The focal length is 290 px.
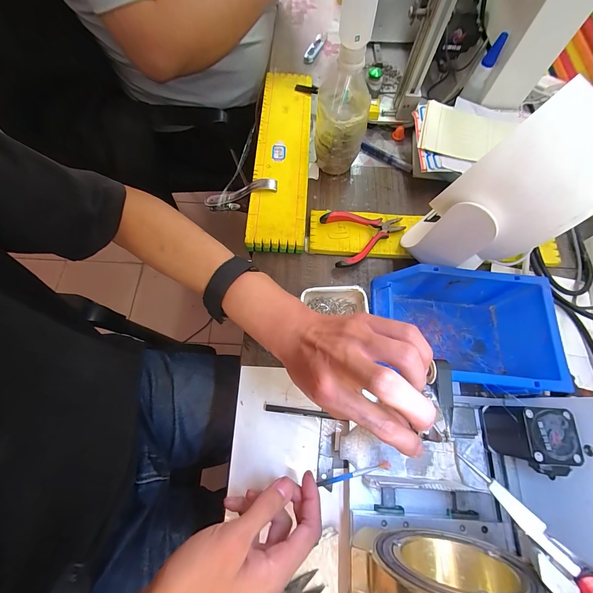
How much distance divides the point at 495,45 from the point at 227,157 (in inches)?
19.90

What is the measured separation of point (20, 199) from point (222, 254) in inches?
6.56

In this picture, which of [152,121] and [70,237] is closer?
[70,237]

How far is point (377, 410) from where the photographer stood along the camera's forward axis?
18.3 cm

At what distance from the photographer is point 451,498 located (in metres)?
0.287

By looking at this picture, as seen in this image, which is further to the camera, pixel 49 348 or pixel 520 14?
pixel 520 14

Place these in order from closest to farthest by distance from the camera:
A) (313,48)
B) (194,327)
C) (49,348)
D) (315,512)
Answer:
(315,512)
(49,348)
(313,48)
(194,327)

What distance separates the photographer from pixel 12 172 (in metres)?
0.227

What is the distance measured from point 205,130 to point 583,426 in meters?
0.732

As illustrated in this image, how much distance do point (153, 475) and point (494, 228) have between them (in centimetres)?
50.1

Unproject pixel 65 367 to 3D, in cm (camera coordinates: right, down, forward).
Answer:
(-22.8, 7.0, 28.4)

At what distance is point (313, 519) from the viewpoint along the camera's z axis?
23.5cm

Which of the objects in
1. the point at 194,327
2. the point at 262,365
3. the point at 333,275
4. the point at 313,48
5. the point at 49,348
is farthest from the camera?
the point at 194,327

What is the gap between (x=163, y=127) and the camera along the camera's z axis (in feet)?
2.098

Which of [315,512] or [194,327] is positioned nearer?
[315,512]

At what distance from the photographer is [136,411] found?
1.341ft

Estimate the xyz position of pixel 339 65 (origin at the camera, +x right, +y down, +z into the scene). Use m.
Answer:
(0.049, -0.266, 0.331)

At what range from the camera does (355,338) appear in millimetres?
196

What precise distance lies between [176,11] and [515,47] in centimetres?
45.1

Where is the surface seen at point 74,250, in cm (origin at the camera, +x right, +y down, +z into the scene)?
(-24.5, -5.1, 31.7)

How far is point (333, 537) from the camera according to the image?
29.3 cm

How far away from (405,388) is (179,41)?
550 mm

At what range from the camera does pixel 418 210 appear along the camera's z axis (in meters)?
0.434
